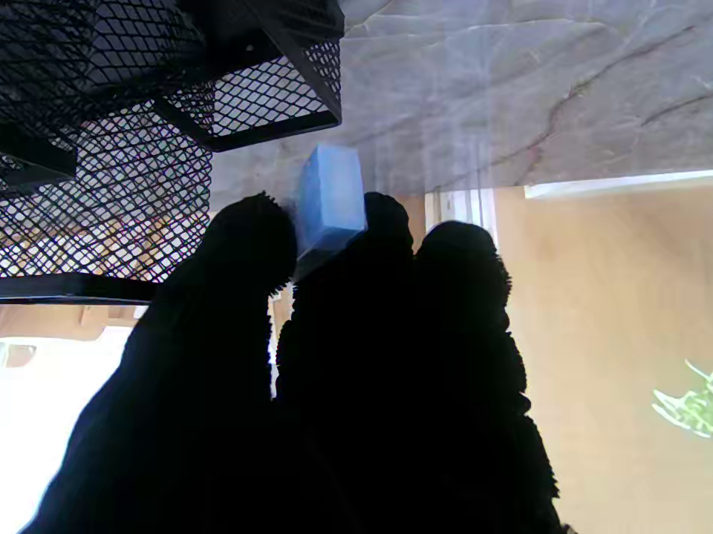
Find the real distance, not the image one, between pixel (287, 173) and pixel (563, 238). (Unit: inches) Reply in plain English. Approximately 8 inches.
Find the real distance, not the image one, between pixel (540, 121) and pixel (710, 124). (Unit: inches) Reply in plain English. Approximately 4 inches.
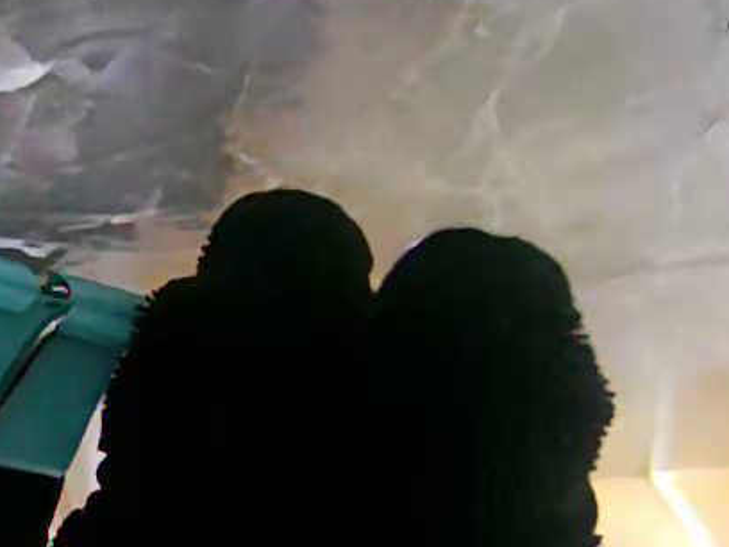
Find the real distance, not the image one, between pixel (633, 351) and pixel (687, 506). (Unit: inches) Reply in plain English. Approximately 10 inches.
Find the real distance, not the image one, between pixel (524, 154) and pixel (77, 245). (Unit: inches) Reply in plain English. Approximately 2 inches.
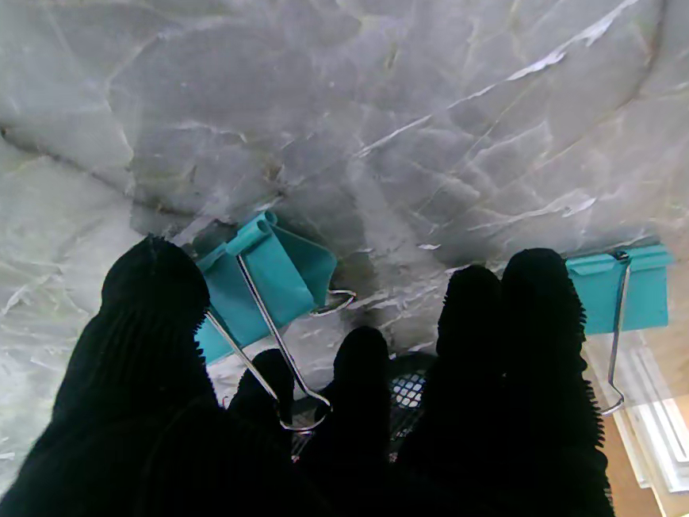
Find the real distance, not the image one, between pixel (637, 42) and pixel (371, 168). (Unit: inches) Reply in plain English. Approximately 2 inches.
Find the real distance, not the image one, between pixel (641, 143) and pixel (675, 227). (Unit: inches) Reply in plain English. Approximately 2 inches.
